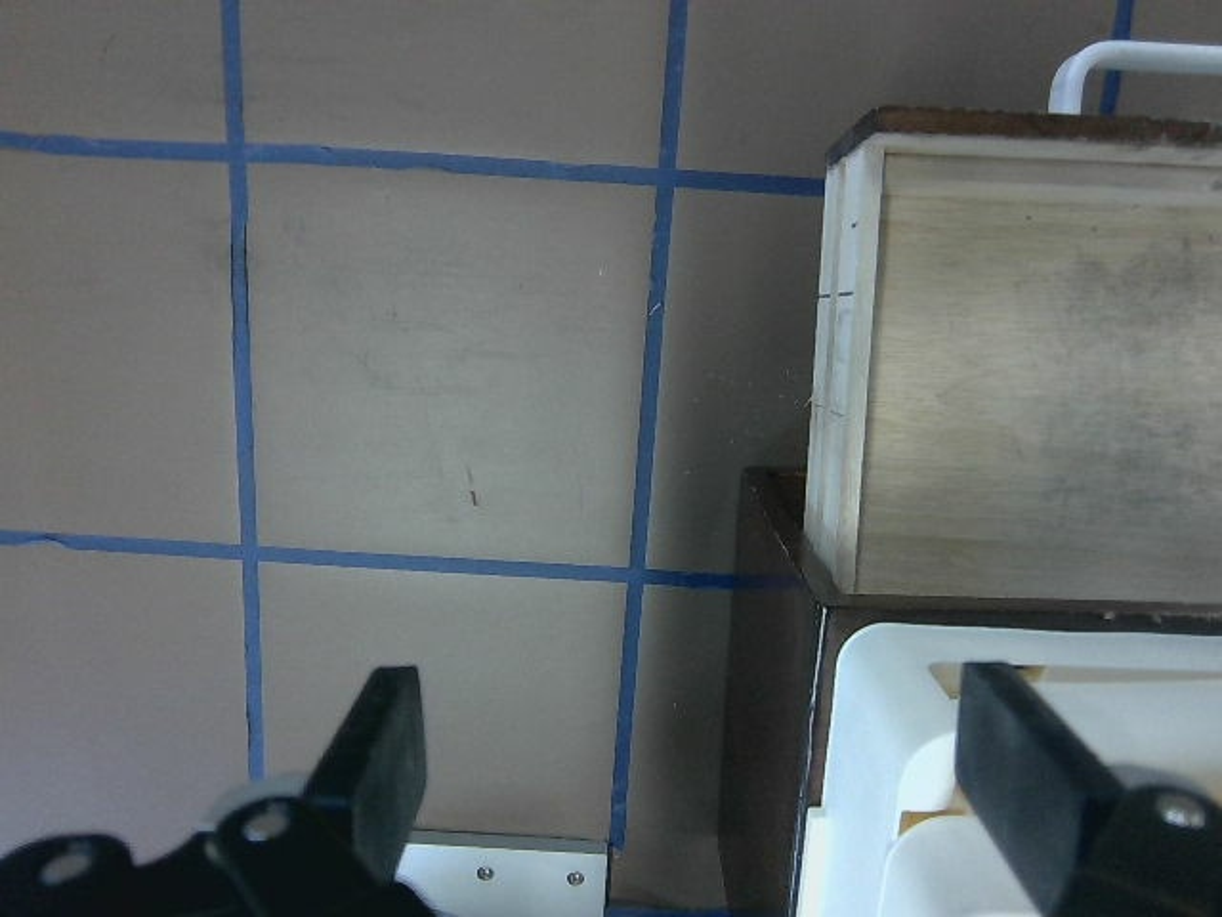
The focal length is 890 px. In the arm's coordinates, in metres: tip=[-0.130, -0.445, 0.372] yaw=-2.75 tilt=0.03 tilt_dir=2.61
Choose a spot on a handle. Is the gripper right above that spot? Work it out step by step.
Handle: pixel (1117, 56)
Going straight down, the gripper lands at: (650, 378)
Gap right in the picture ≈ 0.180 m
Gap up in the picture ≈ 0.144 m
Picture right, in the arm's axes = (cos(yaw), sin(yaw)) = (cos(-2.75), sin(-2.75)) = (-0.924, -0.382)
Picture up, in the arm's axes = (-sin(yaw), cos(yaw)) = (0.382, -0.924)
Move = gap right × picture right + gap up × picture up = 0.180 × (-0.924, -0.382) + 0.144 × (0.382, -0.924) = (-0.111, -0.202) m
New position = tip + move = (-0.130, -0.445) + (-0.111, -0.202) = (-0.241, -0.647) m
Length of the move = √((-0.111)² + (-0.202)²) = 0.230 m
Lined up (within 0.02 m)? 0.230 ≥ 0.02, so no
